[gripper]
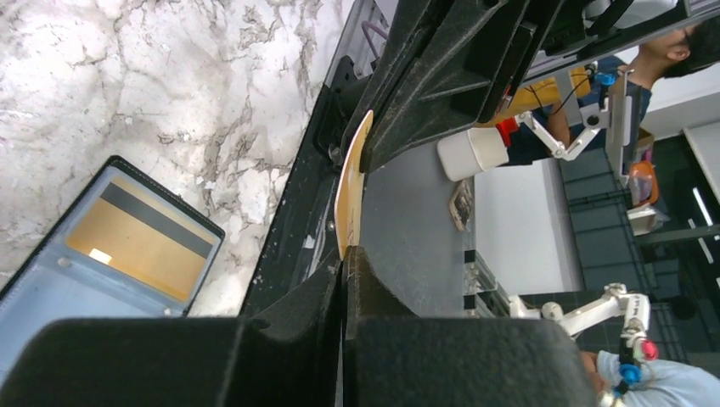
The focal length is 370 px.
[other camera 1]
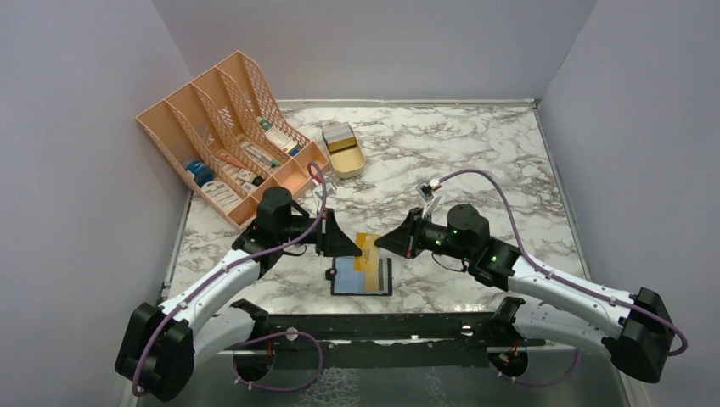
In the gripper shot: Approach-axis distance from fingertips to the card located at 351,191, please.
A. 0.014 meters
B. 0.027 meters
A
